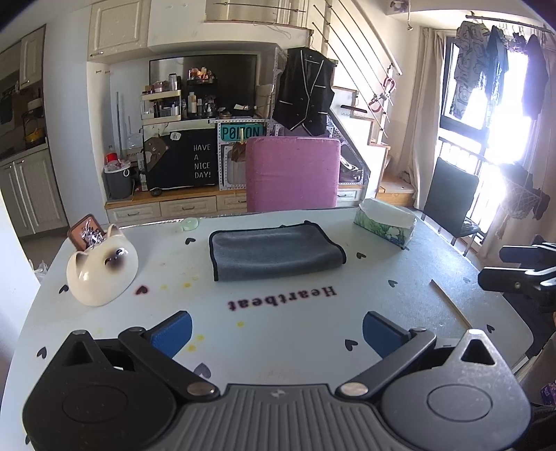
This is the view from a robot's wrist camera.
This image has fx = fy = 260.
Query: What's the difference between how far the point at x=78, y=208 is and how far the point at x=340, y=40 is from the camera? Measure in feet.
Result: ~0.8 feet.
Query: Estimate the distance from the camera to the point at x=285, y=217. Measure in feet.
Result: ~2.5 feet.
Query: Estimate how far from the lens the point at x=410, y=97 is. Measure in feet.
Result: ~7.8 feet.
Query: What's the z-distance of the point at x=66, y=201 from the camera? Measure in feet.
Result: ~5.5 feet.
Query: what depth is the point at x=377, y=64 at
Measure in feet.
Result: ~5.6 feet.
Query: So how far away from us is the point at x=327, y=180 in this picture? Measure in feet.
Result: ~6.7 feet.
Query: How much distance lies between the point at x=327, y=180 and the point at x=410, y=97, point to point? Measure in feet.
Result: ~5.7 feet.
